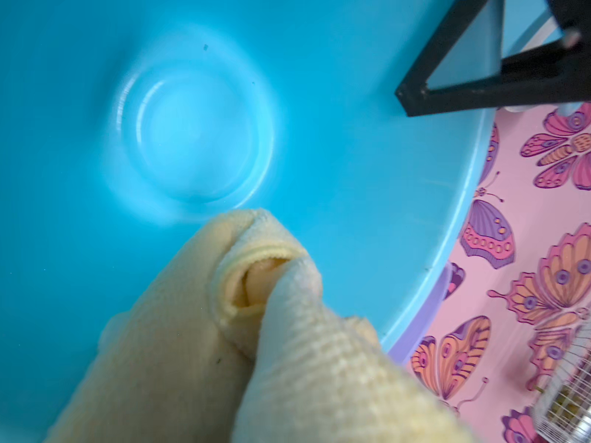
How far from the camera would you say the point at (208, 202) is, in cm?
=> 20.8
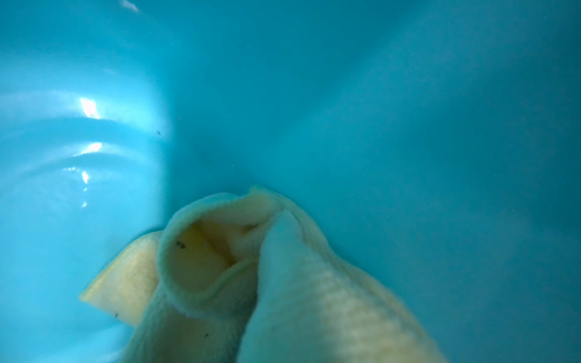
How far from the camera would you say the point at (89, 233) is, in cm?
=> 9.1
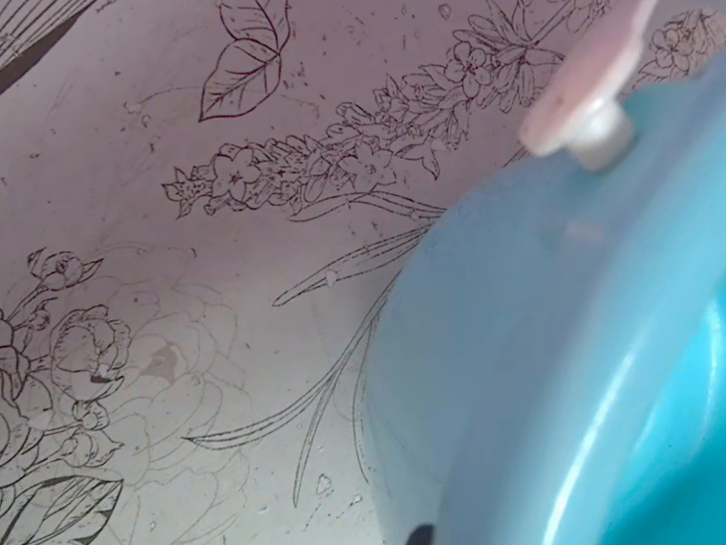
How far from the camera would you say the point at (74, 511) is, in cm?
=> 26.6
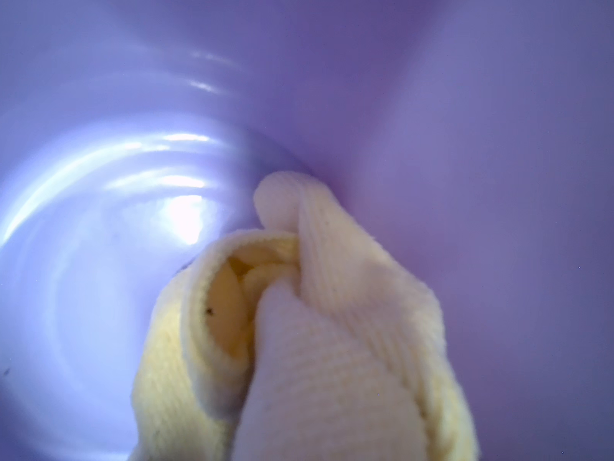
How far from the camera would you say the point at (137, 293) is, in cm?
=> 9.2
